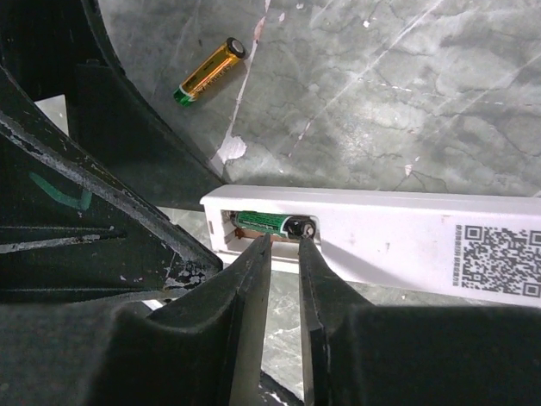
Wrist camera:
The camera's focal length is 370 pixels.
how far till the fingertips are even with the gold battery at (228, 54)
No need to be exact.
About 7 cm.
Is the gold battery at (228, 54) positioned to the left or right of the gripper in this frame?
Left.
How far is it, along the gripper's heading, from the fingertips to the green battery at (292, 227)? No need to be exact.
About 1 cm.
